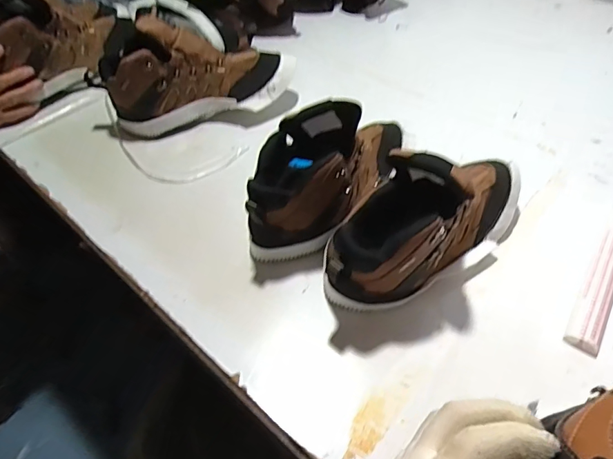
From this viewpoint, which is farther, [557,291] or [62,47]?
[62,47]

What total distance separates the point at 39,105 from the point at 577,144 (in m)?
0.89

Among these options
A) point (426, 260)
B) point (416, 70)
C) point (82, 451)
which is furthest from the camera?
point (82, 451)

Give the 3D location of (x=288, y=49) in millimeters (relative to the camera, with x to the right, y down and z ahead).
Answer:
(-37, -363, 886)

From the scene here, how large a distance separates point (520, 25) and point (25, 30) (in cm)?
96.4

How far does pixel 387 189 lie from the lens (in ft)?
1.44

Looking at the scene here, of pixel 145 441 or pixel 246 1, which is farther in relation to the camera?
pixel 145 441

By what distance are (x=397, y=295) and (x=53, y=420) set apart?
110.2 centimetres

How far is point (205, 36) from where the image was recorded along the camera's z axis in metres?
0.81

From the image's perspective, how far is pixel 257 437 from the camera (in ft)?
3.31

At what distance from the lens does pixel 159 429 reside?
1.07 metres

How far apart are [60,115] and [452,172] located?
2.222 feet

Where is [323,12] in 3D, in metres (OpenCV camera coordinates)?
(0.041, -0.518, 1.042)

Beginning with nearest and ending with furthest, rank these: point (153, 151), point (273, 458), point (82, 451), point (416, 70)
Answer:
1. point (153, 151)
2. point (416, 70)
3. point (273, 458)
4. point (82, 451)

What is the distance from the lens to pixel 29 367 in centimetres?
111.5

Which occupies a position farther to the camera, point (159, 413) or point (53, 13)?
point (159, 413)

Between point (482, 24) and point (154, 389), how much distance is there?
1.18m

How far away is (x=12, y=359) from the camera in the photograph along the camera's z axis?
1065mm

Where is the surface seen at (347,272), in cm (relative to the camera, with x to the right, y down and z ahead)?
(4.2, 4.4, 44.5)

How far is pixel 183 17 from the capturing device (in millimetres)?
839

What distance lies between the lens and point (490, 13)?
1005 mm

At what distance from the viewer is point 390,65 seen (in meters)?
0.85

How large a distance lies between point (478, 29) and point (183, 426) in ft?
3.73
